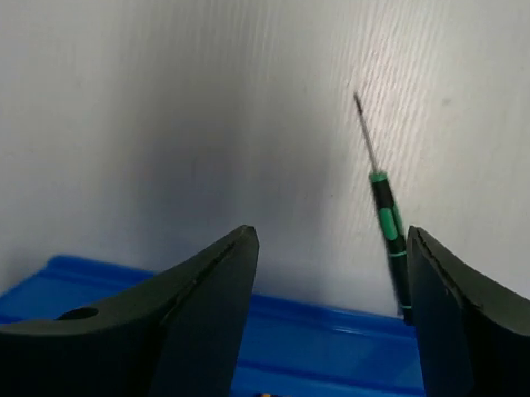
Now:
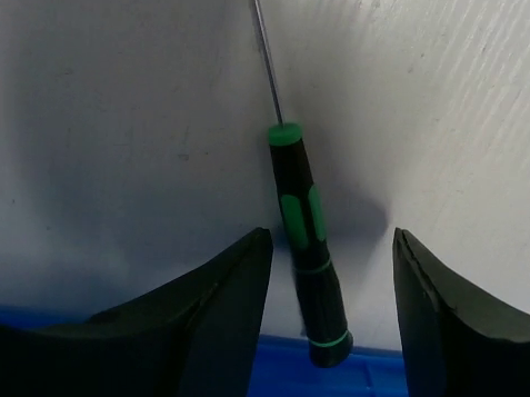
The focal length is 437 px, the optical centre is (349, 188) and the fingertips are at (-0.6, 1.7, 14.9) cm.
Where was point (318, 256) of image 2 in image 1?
[398, 241]
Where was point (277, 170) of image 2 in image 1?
[377, 194]
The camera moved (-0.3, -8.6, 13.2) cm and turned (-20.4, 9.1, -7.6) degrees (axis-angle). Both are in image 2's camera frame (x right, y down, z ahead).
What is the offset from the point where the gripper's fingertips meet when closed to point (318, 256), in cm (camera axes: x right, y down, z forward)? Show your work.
In image 1: (398, 241)
Lens distortion: small
With the camera's turn undone = (398, 241) rotated by (20.4, -9.1, 7.6) degrees = (331, 85)
Parallax in y = 85 − 256 = -171 px
Pixels from centre = 85 − 188 = -103 px
Depth = (focal length × move down − pixels from centre × move ahead) / parallax = (437 × (-8.6) − (-103) × 13.2) / (-171) = (-3758.2 − (-1359.6)) / (-171) = -2398.6 / (-171) = 14.0 cm
Right of the camera = (x − centre x) × depth / focal length = (318 − 349) × 14.0 / 437 = -1.0 cm
Down from the camera = (y − centre y) × depth / focal length = (256 − 188) × 14.0 / 437 = 2.2 cm
From the fingertips = (right, down, depth) − fingertips = (-1.0, 2.2, 14.0) − (-0.6, 1.7, 14.9) = (-0.4, 0.5, -0.9) cm
Between the fingers? yes
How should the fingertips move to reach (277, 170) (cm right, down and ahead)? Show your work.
In image 1: (377, 194)
Lens distortion: small
With the camera's turn undone = (377, 194) rotated by (20.4, -9.1, 7.6) degrees = (316, 31)
Parallax in y = 31 − 170 = -139 px
Pixels from centre = 31 − 188 = -157 px
Depth = (focal length × move down − pixels from centre × move ahead) / parallax = (437 × (-8.6) − (-157) × 13.2) / (-139) = (-3758.2 − (-2072.4)) / (-139) = -1685.8 / (-139) = 12.1 cm
Right of the camera = (x − centre x) × depth / focal length = (277 − 349) × 12.1 / 437 = -2.0 cm
Down from the camera = (y − centre y) × depth / focal length = (170 − 188) × 12.1 / 437 = -0.5 cm
From the fingertips = (right, down, depth) − fingertips = (-2.0, -0.5, 12.1) − (-0.6, 1.7, 14.9) = (-1.4, -2.2, -2.8) cm
Between the fingers? no
